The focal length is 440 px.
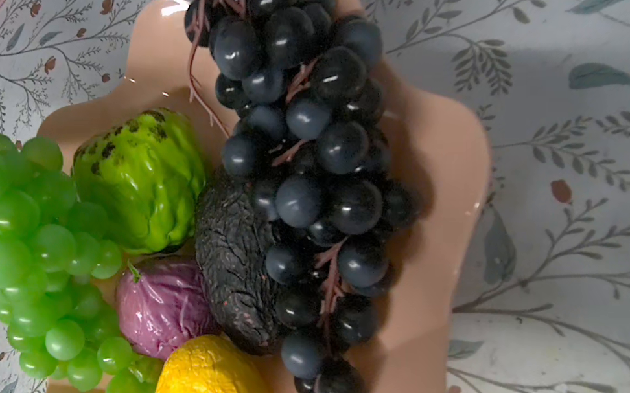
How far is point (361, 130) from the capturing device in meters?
0.16

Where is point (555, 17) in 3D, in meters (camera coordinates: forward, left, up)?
(0.237, -0.103, 0.073)

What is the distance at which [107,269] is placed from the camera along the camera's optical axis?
19.0 centimetres

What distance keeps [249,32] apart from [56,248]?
10.9 centimetres

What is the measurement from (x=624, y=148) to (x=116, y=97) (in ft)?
0.79

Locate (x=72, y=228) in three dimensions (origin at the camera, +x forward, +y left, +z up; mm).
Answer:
(176, 108, -12)

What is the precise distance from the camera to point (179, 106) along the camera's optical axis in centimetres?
24.4

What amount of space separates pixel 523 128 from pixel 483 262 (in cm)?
5.9

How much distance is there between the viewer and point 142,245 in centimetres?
20.6

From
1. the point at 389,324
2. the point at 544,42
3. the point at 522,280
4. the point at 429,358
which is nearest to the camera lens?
the point at 429,358

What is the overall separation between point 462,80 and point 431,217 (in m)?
0.09

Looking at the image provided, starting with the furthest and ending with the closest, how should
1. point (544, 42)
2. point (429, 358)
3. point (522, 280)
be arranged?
point (544, 42)
point (522, 280)
point (429, 358)

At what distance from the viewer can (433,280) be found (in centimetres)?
17.1

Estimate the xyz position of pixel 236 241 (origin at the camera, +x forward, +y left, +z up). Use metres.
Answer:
(0.192, 0.036, -0.019)

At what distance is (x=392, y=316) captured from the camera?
18.1 centimetres

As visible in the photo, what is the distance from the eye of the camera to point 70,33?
1.195 feet

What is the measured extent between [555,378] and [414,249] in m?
0.08

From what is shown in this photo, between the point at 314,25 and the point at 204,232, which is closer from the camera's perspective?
the point at 314,25

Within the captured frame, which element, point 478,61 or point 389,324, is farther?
point 478,61

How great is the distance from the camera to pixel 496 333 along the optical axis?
205mm

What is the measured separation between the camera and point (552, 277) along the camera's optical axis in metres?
0.21

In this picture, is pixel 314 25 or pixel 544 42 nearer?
pixel 314 25

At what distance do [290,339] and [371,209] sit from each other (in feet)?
0.18
